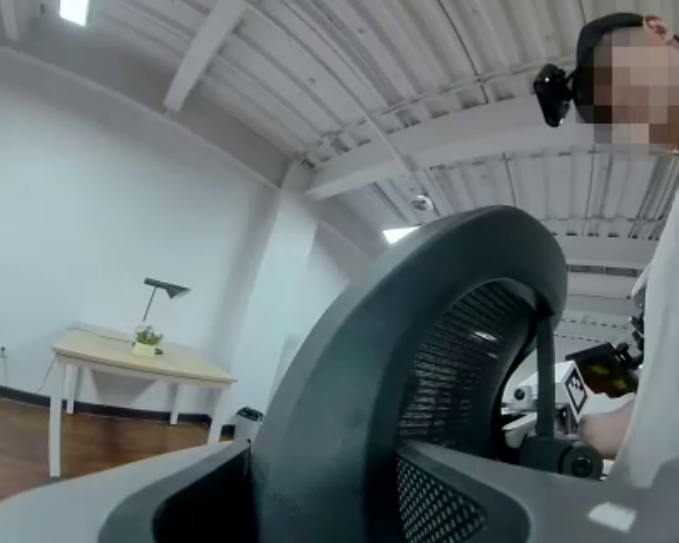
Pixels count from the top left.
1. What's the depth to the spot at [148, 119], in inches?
69.6 in
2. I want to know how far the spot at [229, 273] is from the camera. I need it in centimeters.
234.5 cm
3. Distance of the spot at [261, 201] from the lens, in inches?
104.0 in
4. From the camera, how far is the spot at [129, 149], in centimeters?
166.8 cm
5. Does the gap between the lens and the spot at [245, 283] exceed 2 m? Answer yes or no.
Yes
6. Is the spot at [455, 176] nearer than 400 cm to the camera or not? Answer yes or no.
Yes
